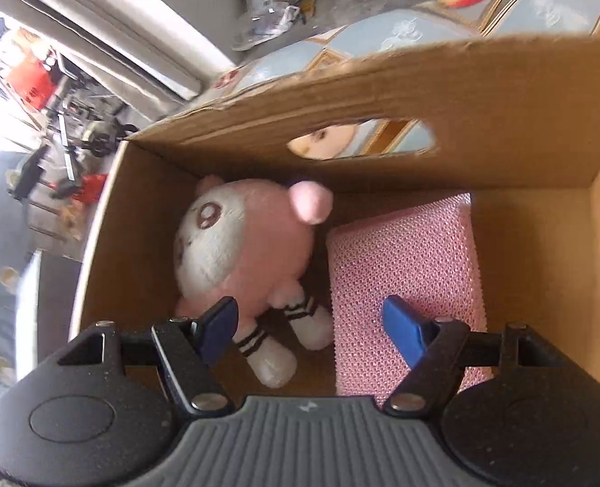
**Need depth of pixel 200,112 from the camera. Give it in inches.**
About 6.6 inches.

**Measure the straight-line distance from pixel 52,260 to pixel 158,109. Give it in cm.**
About 88.6 centimeters.

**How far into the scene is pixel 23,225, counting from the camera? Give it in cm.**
About 167.3 centimeters.

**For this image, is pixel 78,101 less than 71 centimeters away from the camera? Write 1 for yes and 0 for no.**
0

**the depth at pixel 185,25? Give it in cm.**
About 111.0 centimeters.

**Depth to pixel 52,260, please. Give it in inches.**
About 40.0 inches.

